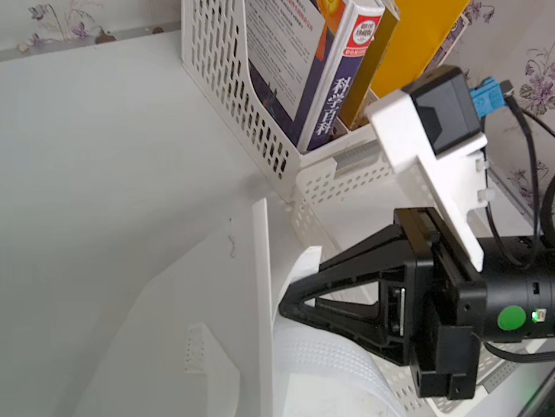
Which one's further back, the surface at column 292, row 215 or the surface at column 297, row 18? The surface at column 292, row 215
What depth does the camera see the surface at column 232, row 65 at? 524 mm
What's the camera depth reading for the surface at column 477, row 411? 439 mm
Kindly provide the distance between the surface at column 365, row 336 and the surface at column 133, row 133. 436 mm
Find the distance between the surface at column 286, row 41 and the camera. 448 mm
